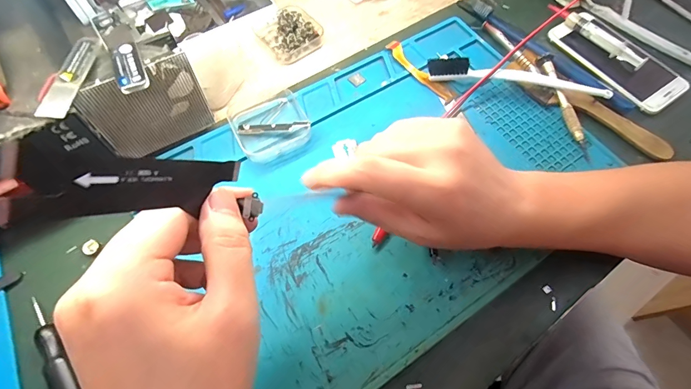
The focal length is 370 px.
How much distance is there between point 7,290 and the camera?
0.28 metres

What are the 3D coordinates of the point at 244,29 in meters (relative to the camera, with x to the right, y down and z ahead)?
(-0.107, -0.175, 0.385)

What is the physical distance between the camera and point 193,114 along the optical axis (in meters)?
0.32

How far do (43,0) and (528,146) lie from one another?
485 mm

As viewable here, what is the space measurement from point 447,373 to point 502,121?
0.23m

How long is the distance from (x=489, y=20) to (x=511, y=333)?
1.030ft

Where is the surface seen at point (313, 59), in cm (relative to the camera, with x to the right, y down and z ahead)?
(-3.3, -14.4, 38.6)

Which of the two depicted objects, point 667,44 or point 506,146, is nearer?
point 506,146

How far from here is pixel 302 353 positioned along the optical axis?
0.26 metres

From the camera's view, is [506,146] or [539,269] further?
[506,146]

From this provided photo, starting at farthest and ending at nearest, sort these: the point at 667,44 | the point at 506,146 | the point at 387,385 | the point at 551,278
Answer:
the point at 667,44 > the point at 506,146 > the point at 551,278 > the point at 387,385

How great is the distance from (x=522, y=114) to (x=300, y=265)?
250 millimetres

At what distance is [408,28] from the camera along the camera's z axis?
0.40m

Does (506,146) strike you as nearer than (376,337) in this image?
No

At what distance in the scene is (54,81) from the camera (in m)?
0.24

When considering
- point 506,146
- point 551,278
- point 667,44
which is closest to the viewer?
point 551,278

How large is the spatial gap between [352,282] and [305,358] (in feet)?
0.20

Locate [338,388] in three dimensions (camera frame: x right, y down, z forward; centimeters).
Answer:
(-0.4, 12.8, 24.7)

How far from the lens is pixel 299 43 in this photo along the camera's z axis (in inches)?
15.19

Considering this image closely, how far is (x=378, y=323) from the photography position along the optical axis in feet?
0.87

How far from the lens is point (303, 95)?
349mm

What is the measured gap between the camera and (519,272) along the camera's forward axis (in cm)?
27.7

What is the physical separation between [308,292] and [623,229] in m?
0.23
